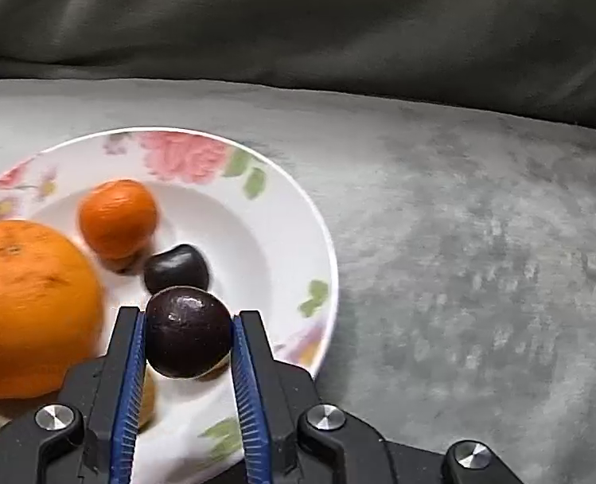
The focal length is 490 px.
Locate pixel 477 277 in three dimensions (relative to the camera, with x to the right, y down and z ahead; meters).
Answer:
(0.085, 0.017, 0.219)

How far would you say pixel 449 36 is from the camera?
0.276 m

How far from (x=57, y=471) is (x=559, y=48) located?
1.070 ft

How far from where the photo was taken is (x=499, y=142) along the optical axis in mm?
282

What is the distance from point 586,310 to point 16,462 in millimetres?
233

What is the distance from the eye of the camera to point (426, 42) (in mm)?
283

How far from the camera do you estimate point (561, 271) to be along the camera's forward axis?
0.726 ft

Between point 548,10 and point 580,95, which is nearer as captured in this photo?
point 548,10

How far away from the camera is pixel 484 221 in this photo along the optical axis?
0.242 meters

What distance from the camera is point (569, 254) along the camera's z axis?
22.8 cm

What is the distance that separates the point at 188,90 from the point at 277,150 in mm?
86

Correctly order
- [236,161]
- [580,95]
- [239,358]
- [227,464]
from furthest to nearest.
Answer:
[580,95] > [236,161] > [227,464] > [239,358]

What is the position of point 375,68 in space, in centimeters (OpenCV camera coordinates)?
(5.4, -11.0, 30.3)

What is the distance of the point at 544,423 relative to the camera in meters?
0.170

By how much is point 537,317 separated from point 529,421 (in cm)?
5.1

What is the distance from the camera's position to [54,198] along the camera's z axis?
21.8 cm

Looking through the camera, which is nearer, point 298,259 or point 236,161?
point 298,259

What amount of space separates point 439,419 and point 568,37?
238mm

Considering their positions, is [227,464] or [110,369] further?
[227,464]

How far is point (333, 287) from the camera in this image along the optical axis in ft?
0.574

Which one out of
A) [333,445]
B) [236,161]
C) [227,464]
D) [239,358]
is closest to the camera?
[333,445]

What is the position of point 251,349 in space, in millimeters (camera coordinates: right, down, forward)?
(-9, 23, 102)

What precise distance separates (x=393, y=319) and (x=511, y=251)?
7.6 cm
